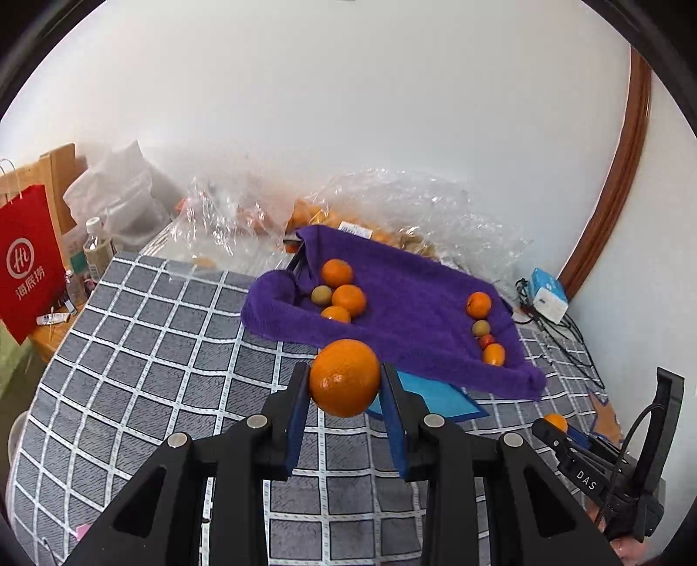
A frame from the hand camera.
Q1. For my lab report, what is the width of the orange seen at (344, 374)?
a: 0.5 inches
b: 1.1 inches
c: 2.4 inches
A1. b: 1.1 inches

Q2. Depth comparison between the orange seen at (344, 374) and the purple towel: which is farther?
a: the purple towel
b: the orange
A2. a: the purple towel

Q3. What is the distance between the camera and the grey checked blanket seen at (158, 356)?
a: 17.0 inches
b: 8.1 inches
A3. b: 8.1 inches

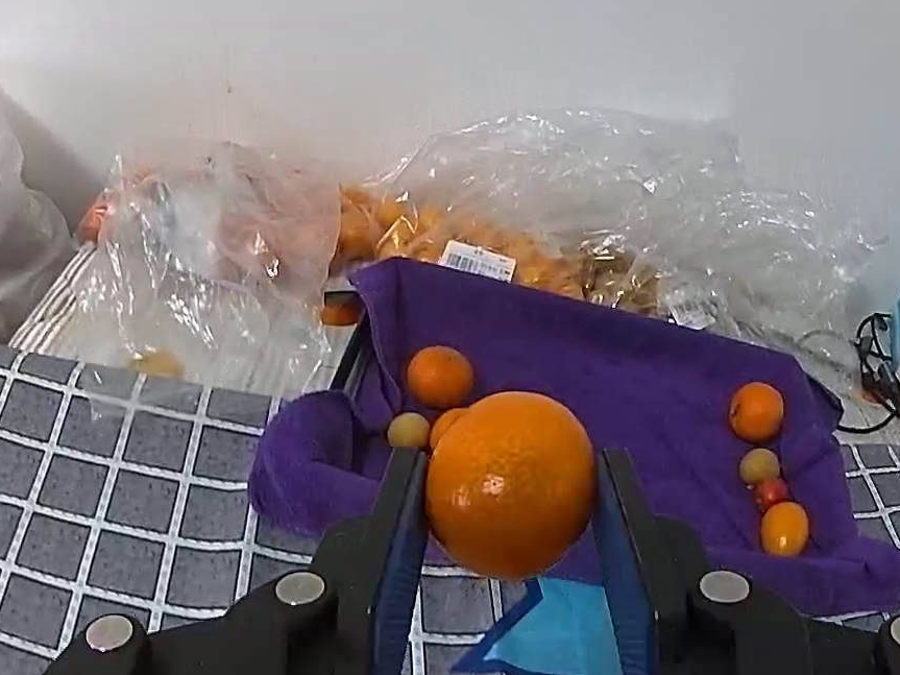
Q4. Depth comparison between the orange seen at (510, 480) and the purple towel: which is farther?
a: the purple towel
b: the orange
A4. a: the purple towel

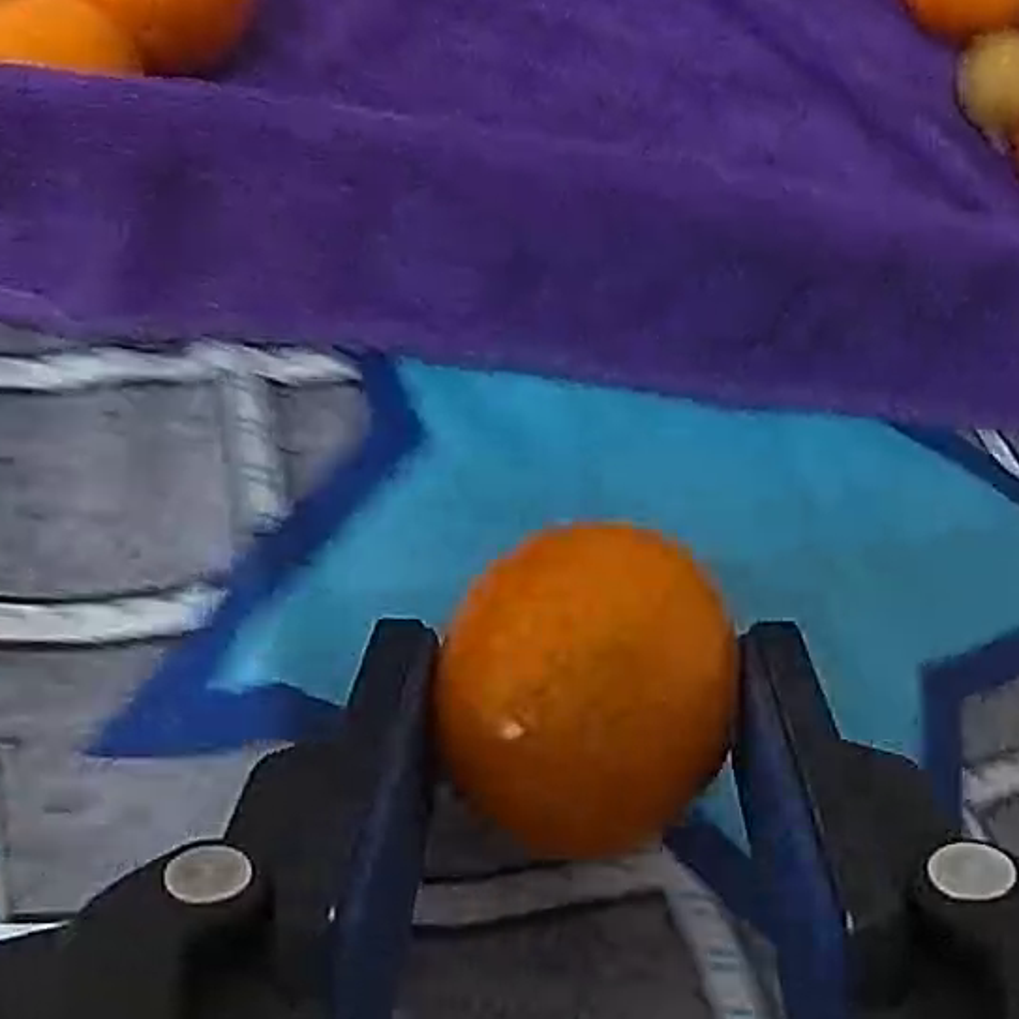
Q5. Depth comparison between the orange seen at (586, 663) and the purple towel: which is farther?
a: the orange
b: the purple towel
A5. b: the purple towel

